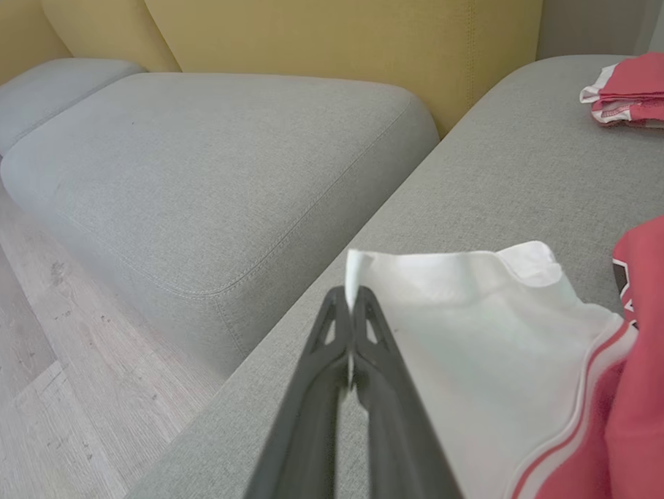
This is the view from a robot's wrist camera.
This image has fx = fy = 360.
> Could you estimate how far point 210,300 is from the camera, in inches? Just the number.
17.3
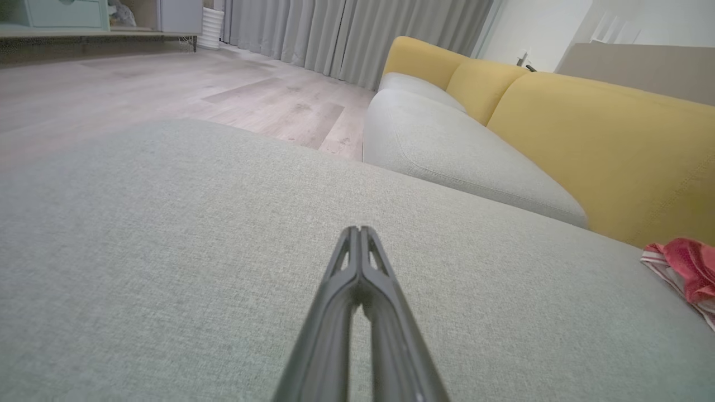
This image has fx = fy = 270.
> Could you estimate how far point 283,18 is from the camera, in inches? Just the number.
121.7
